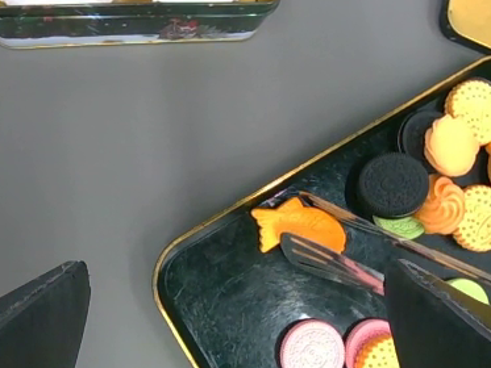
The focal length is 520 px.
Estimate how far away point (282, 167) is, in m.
0.348
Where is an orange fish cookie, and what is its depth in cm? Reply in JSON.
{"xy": [308, 222], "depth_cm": 33.1}
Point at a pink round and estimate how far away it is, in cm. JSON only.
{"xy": [311, 347], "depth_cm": 33.4}
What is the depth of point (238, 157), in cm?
34.0
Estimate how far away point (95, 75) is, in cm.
31.9
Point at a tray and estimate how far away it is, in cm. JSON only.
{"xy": [227, 297], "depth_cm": 32.9}
